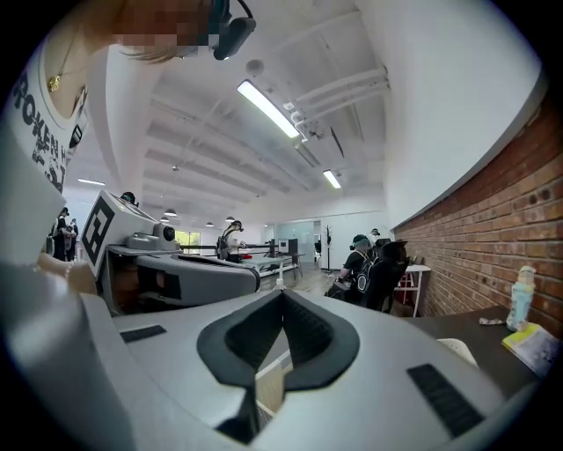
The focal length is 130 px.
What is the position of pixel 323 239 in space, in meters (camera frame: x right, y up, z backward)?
(1.553, -0.572, -4.907)

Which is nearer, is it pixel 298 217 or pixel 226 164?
pixel 226 164

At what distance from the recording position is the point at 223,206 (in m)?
6.06

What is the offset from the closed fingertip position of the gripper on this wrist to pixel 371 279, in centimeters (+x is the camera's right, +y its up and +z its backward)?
(75.9, -41.6, -84.3)

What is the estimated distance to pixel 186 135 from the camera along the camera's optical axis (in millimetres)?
2415

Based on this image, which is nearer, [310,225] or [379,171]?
[379,171]

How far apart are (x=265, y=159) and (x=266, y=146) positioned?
1.875 feet

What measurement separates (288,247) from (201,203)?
4751mm

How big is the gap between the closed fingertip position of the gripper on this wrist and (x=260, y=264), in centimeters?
242.5

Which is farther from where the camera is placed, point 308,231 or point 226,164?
point 308,231

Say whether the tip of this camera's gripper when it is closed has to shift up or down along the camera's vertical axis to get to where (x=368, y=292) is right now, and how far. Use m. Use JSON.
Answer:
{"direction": "down", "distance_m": 0.557}

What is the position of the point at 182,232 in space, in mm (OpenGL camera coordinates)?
(-4465, -356, -5104)

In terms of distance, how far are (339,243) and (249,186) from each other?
421.1 centimetres

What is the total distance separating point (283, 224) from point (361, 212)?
3.08m

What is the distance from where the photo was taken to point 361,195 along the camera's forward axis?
14.396 ft

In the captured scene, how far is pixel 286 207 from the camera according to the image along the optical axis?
5653mm

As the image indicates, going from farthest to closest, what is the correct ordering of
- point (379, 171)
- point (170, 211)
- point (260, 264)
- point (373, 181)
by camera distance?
point (170, 211) → point (373, 181) → point (379, 171) → point (260, 264)

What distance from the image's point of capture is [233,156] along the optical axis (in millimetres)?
3632

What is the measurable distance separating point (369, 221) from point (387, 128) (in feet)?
10.53

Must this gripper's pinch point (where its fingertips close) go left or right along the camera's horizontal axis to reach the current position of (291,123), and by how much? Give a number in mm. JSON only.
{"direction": "right", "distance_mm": 151}

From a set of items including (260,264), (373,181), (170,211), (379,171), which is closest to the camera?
(260,264)

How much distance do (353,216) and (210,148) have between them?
5147mm

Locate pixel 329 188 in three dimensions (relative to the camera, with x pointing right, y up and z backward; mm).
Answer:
(1876, 1408, -5043)

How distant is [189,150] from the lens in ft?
9.28

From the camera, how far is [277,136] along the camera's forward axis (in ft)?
9.08

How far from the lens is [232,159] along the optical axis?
378.5 cm

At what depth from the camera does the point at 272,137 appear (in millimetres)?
2803
